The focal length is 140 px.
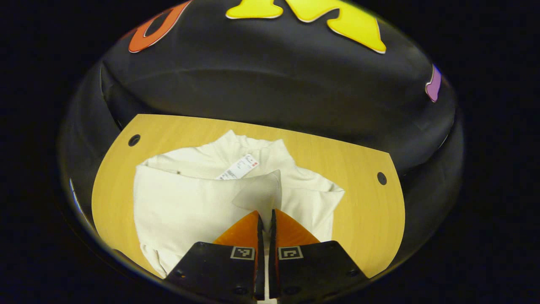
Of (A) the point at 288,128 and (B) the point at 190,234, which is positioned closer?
(B) the point at 190,234

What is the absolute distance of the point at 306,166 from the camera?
0.339m

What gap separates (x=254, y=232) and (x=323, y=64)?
330 mm

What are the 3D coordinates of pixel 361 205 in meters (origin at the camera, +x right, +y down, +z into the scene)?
(0.257, 0.159, 0.284)

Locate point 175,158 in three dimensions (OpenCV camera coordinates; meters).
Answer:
(-0.246, 0.010, 0.295)

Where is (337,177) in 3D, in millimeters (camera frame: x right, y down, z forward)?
(187, 69, 328)

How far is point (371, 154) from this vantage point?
15.79 inches

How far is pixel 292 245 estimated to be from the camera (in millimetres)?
74

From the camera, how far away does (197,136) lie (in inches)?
14.08

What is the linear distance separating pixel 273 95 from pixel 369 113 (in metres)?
0.277

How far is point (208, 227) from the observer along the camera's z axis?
194 mm

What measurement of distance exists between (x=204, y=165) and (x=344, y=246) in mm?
414

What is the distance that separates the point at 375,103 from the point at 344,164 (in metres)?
0.225

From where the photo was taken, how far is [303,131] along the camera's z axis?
39.4cm

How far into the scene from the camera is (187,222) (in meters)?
0.192

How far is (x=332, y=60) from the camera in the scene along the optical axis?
0.187 meters

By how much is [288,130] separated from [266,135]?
2.75 inches

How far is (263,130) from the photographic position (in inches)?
15.15

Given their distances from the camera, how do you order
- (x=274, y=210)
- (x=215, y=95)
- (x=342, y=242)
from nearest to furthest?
(x=274, y=210) → (x=342, y=242) → (x=215, y=95)

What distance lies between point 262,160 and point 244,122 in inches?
5.90

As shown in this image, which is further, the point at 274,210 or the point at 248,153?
the point at 248,153

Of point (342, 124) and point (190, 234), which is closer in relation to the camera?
point (190, 234)

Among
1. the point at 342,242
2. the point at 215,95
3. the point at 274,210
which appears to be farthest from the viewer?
the point at 215,95
